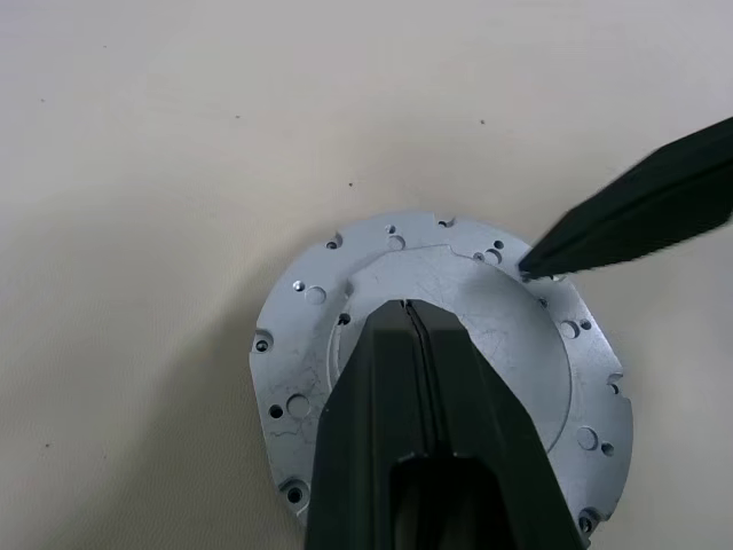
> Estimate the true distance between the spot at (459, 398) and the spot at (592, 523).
6.1 centimetres.
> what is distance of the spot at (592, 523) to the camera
9.6 centimetres.
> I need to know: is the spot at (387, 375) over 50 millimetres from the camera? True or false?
True.
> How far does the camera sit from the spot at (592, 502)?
9.8 centimetres.
